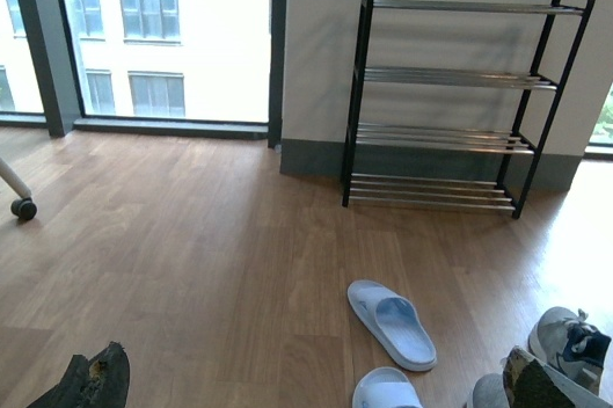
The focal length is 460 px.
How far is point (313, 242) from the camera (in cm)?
111.6
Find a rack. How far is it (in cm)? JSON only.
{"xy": [437, 192], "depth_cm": 135.8}
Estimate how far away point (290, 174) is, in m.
1.478
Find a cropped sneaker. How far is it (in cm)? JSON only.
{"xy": [568, 343], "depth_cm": 69.4}
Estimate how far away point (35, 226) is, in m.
1.195
